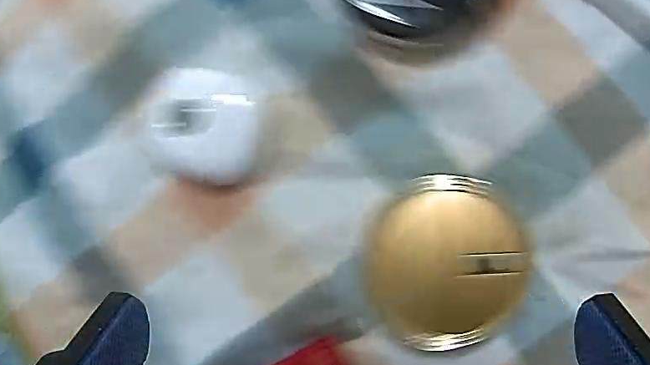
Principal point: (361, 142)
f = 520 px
What translation vector, in metres, points from the camera to the gold round lid? Axes: x right, y down, z forward. 0.033, 0.042, 0.188
